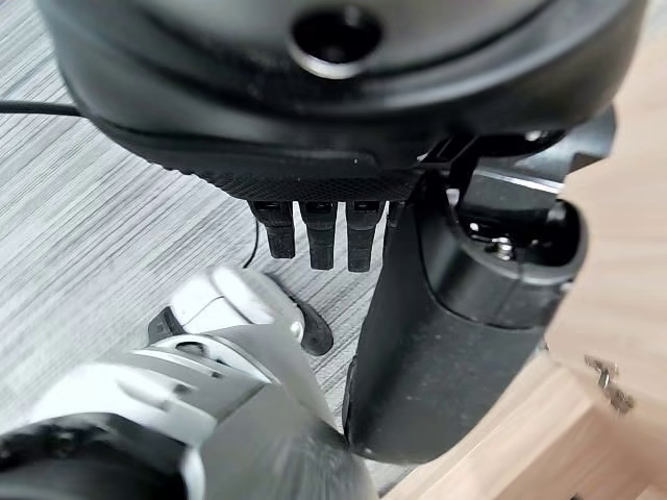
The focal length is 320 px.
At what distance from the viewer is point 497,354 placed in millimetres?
63

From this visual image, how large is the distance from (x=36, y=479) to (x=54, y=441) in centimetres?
1.1

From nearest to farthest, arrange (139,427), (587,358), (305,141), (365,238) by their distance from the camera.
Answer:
(305,141)
(139,427)
(365,238)
(587,358)

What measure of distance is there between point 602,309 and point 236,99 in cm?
52.3

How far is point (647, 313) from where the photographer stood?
1.195 feet

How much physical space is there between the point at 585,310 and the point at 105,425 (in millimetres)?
546

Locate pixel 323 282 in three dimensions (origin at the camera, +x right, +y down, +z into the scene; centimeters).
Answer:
(-4.6, 4.0, 57.9)

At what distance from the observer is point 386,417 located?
0.083m

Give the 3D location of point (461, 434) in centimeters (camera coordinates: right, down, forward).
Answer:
(3.0, 4.6, 8.5)

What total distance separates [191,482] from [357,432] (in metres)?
0.045

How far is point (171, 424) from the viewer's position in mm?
93

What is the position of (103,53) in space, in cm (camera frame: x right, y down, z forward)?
(-3.4, -2.9, 4.4)

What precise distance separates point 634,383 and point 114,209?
832mm

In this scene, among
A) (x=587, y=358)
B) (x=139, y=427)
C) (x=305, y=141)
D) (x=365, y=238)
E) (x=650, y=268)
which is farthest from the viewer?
(x=587, y=358)

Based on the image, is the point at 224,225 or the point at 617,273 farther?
the point at 224,225

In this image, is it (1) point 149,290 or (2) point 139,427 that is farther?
(1) point 149,290

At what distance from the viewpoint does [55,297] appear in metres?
0.541

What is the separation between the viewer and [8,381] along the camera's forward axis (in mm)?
538

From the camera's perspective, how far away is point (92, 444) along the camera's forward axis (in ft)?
0.267

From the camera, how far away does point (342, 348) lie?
0.587m

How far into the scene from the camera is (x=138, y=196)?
54.9 cm

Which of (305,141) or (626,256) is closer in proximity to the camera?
(305,141)

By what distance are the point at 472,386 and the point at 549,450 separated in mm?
648
